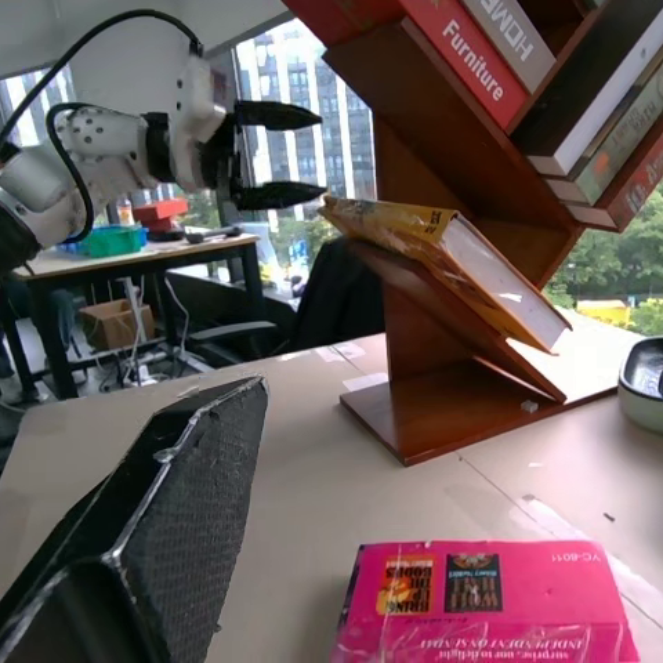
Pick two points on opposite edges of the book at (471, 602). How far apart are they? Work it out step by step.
Actual size ≈ 13.9 cm
Edge pixels: (344, 602), (620, 602)
Apparent size = 620 − 344 = 276 px
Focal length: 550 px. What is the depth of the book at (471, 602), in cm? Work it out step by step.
Distance = focal length × actual size ÷ apparent size = 550 × 13.9 ÷ 276 = 27.7 cm
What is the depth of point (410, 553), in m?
0.312
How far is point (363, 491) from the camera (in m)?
0.429
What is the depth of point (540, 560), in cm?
30.0
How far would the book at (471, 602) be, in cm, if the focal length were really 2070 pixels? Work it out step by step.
Distance = focal length × actual size ÷ apparent size = 2070 × 13.9 ÷ 276 = 104.2 cm
